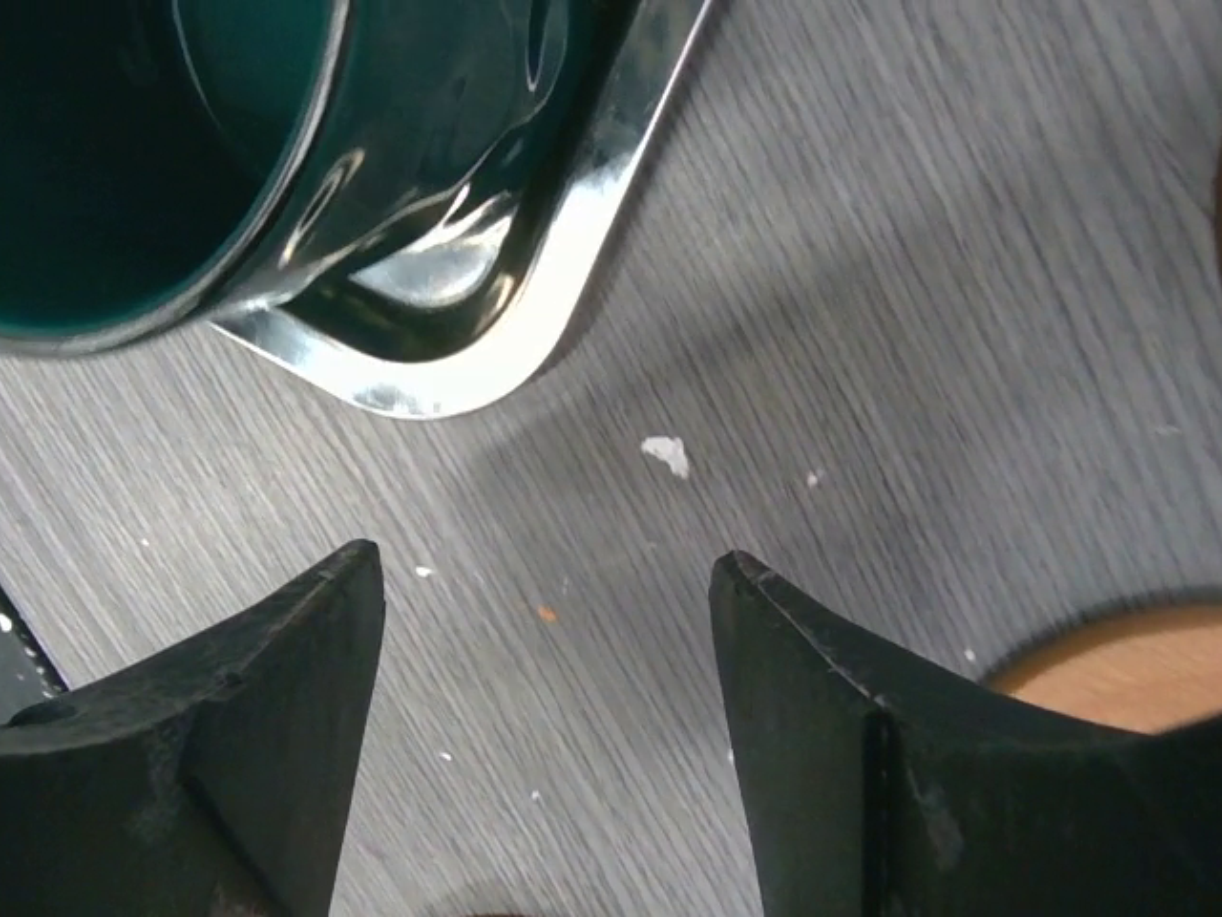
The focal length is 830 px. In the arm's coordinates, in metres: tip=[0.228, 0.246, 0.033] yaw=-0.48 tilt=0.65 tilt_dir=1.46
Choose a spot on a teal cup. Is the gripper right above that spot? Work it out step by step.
Teal cup: at (73, 172)
Going straight down, the gripper lands at: (575, 526)
Error right in the picture ~ -0.066 m
Error up in the picture ~ 0.067 m
Picture right, in the arm's axes = (cos(yaw), sin(yaw)) = (cos(-0.48), sin(-0.48)) = (0.887, -0.462)
Picture up, in the arm's axes = (-sin(yaw), cos(yaw)) = (0.462, 0.887)
Move = error right * picture right + error up * picture up = -0.066 * (0.887, -0.462) + 0.067 * (0.462, 0.887) = (-0.028, 0.090) m
Target = tip + move = (0.228, 0.246) + (-0.028, 0.090) = (0.200, 0.336) m
Distance to move = sqrt((-0.028)**2 + 0.090**2) = 0.094 m
Lined up (within 0.02 m)? 0.094 >= 0.02, so no
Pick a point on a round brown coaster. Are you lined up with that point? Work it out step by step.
Round brown coaster: at (1146, 669)
Going straight down, the gripper lands at: (575, 526)
Error right in the picture ~ 0.103 m
Error up in the picture ~ -0.012 m
Picture right, in the arm's axes = (cos(yaw), sin(yaw)) = (cos(-0.48), sin(-0.48)) = (0.887, -0.462)
Picture up, in the arm's axes = (-sin(yaw), cos(yaw)) = (0.462, 0.887)
Move = error right * picture right + error up * picture up = 0.103 * (0.887, -0.462) + (-0.012) * (0.462, 0.887) = (0.086, -0.058) m
Target = tip + move = (0.228, 0.246) + (0.086, -0.058) = (0.314, 0.188) m
Distance to move = sqrt(0.086**2 + (-0.058)**2) = 0.104 m
Lined up (within 0.02 m)? 0.104 >= 0.02, so no
